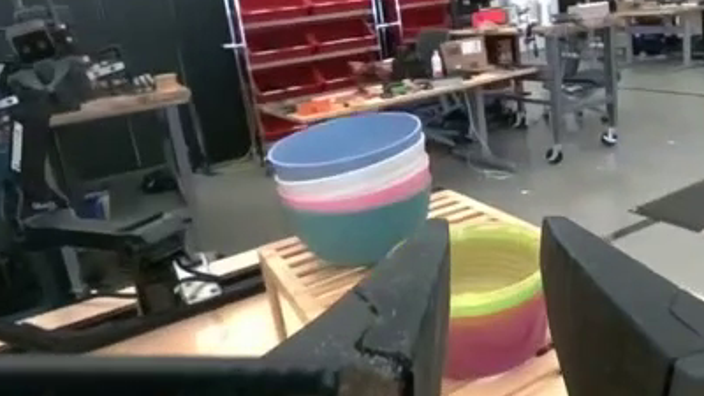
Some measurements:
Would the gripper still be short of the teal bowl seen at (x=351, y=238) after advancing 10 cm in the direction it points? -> Yes.
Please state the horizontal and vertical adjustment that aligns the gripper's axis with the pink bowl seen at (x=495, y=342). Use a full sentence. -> Getting the TCP in line with the pink bowl seen at (x=495, y=342) takes 2.6 cm to the right and 19.0 cm down.
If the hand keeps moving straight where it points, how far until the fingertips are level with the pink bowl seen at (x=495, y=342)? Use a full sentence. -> In the gripper's forward direction, the gap from the tips to the pink bowl seen at (x=495, y=342) measures 19.9 cm.
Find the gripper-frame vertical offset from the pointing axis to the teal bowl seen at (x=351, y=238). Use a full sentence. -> The up/down offset of the teal bowl seen at (x=351, y=238) from the tool axis, in gripper coordinates, is 20.1 cm down.
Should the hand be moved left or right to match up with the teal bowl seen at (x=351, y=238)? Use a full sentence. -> With the gripper as reference, the teal bowl seen at (x=351, y=238) sits to the left.
